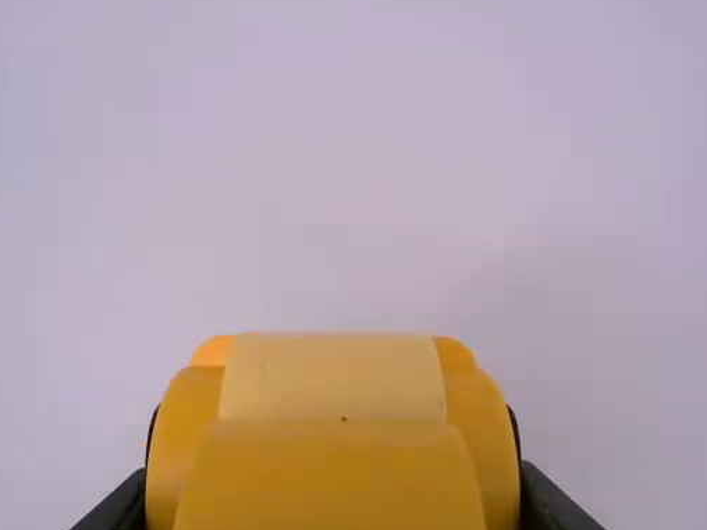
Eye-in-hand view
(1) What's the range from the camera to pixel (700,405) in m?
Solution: 0.207
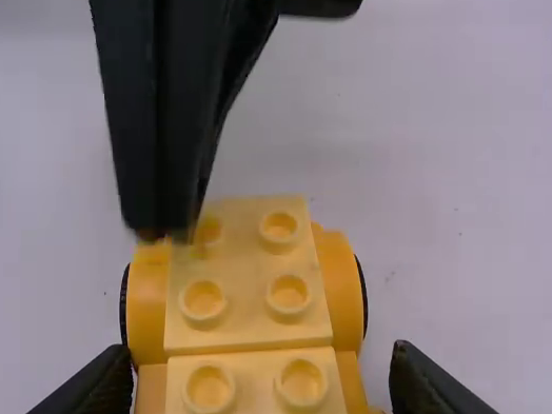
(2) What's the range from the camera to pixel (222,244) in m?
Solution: 0.092
